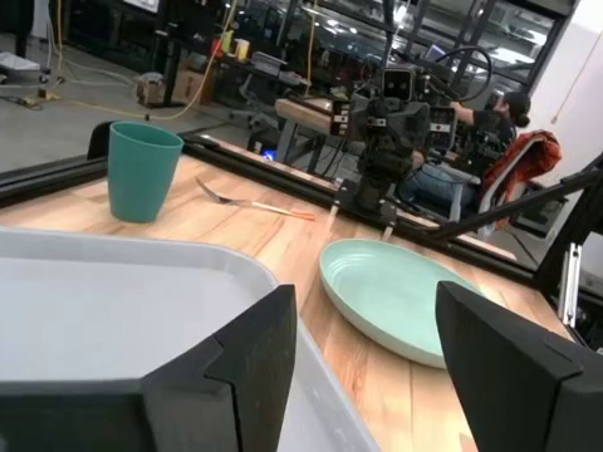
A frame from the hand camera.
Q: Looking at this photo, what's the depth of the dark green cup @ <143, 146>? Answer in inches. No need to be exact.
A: Estimated at 17 in.
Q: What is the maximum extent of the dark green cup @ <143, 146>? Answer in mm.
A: I'd guess 118 mm.
